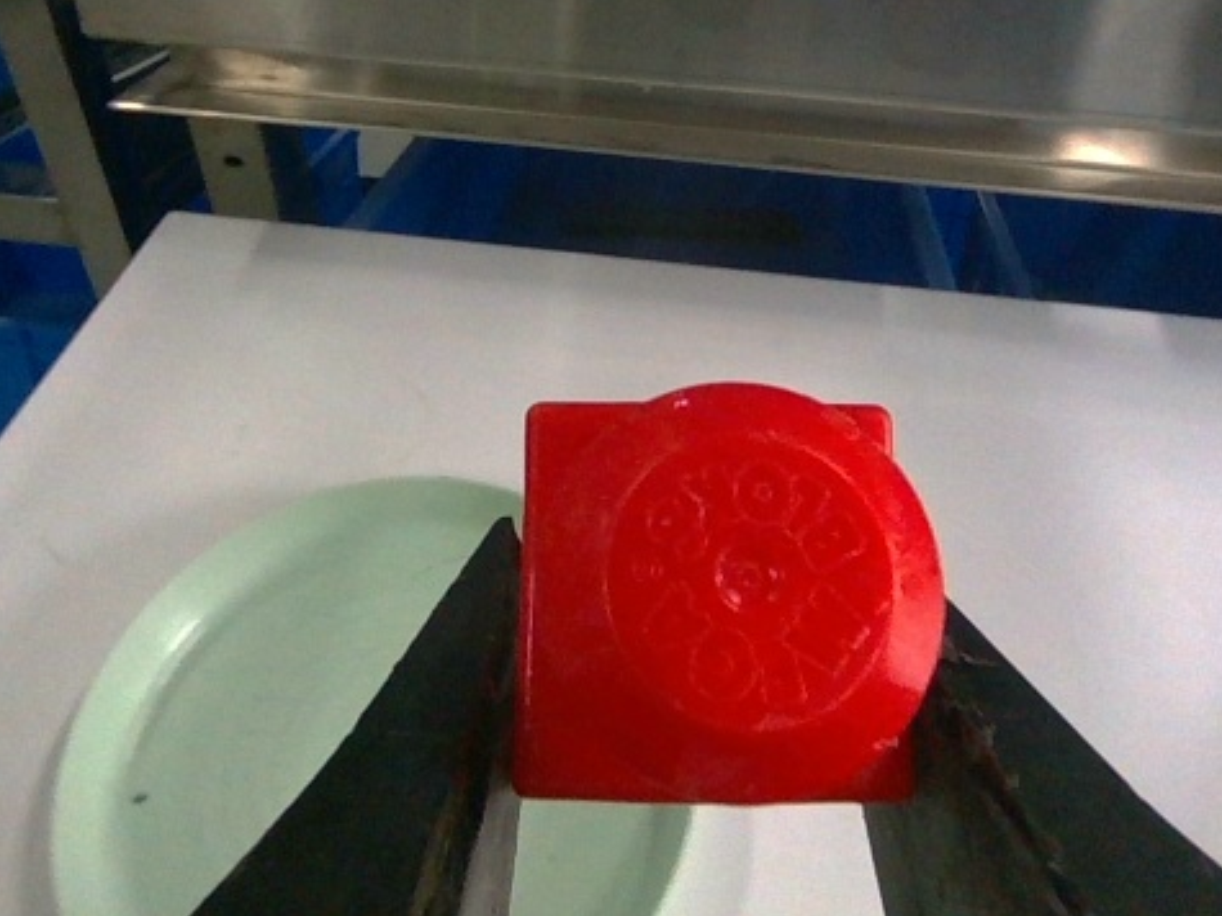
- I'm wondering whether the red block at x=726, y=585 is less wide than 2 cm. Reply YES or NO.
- NO
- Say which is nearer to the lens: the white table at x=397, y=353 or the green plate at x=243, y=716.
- The green plate
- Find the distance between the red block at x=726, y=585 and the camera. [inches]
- 2.9 in
